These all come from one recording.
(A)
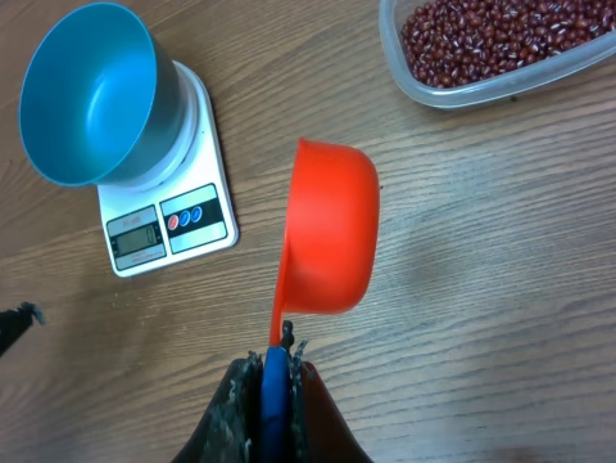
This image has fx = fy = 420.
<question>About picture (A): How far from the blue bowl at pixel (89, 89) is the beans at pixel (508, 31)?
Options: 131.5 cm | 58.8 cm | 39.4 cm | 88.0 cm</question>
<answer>39.4 cm</answer>
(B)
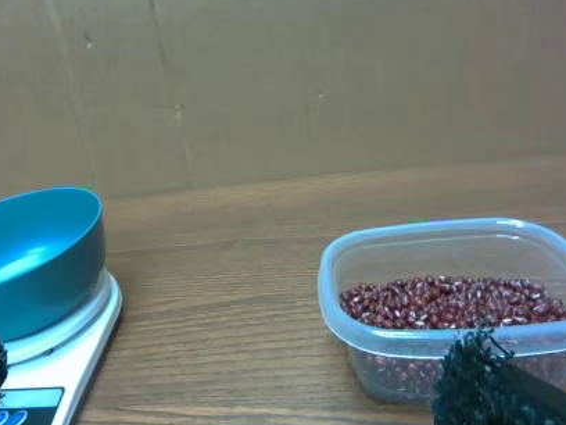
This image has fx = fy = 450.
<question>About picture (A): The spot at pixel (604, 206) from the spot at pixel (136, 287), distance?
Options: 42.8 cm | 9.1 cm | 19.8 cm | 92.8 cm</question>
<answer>42.8 cm</answer>
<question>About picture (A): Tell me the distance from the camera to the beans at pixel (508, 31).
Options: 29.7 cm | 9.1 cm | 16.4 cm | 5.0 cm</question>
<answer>29.7 cm</answer>
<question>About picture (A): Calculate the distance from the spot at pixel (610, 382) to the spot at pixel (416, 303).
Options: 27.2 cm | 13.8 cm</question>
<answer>13.8 cm</answer>
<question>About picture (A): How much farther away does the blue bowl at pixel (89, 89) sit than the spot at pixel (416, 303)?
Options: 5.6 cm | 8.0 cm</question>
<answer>8.0 cm</answer>
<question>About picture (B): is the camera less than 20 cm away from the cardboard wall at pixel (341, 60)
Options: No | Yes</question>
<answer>No</answer>
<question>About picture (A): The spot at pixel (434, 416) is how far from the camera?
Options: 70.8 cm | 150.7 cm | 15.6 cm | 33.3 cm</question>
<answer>33.3 cm</answer>
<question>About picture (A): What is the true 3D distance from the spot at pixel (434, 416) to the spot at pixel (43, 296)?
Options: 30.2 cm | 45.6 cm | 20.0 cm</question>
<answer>45.6 cm</answer>
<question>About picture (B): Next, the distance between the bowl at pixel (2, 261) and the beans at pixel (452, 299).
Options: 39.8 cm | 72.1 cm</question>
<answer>39.8 cm</answer>
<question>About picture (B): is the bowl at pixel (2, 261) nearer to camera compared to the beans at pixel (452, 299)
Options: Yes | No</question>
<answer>No</answer>
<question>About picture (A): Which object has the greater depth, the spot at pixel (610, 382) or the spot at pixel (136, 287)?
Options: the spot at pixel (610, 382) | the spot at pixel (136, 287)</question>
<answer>the spot at pixel (136, 287)</answer>
